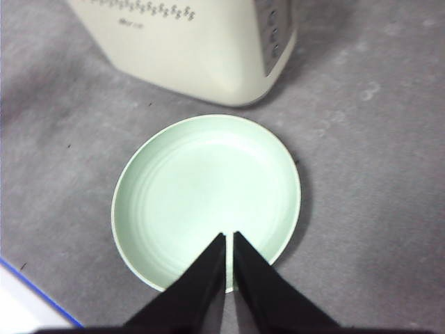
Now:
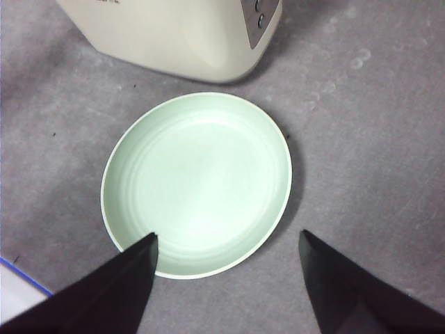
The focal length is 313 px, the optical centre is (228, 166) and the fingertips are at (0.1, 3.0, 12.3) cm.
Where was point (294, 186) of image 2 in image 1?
[302, 211]
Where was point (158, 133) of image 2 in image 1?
[171, 151]
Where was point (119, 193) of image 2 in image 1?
[130, 207]
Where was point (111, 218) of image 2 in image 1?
[120, 231]
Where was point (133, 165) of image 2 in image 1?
[145, 181]
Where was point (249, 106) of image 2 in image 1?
[260, 130]
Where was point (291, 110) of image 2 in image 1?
[301, 137]
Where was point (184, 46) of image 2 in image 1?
[201, 70]
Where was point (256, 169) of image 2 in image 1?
[264, 192]
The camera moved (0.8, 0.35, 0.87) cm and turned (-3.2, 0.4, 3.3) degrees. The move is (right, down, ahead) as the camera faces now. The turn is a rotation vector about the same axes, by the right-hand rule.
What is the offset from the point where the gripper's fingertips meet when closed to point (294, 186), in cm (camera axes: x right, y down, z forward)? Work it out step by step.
Same point in image 1: (302, 211)
Lens distortion: small
With the camera's turn undone = (302, 211) rotated by (3.2, -0.4, -3.3) degrees = (301, 189)
Parallax in x = 301 − 294 = 7 px, too small to triangulate
Estimated depth ≈ 31.7 cm
Right of the camera = (x − centre x) × depth / focal length = (294 − 228) × 31.7 / 313 = 6.7 cm
Down from the camera = (y − centre y) × depth / focal length = (186 − 166) × 31.7 / 313 = 2.0 cm
From the fingertips = (right, down, depth) − fingertips = (6.7, 2.0, 31.7) − (0.1, 3.0, 12.3) = (6.6, -1.0, 19.4) cm
Between the fingers? no
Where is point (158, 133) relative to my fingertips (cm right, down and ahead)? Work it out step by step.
Same point in image 1: (171, 151)
Lens distortion: small
With the camera's turn undone = (171, 151) rotated by (3.2, -0.4, -3.3) degrees = (167, 137)
Parallax in x = 167 − 158 = 9 px, too small to triangulate
Estimated depth ≈ 36.2 cm
Right of the camera ≈ -8.0 cm
Down from the camera ≈ -3.7 cm
From the fingertips = (right, down, depth) − fingertips = (-8.0, -3.7, 36.2) − (0.1, 3.0, 12.3) = (-8.1, -6.7, 23.9) cm
Between the fingers? no
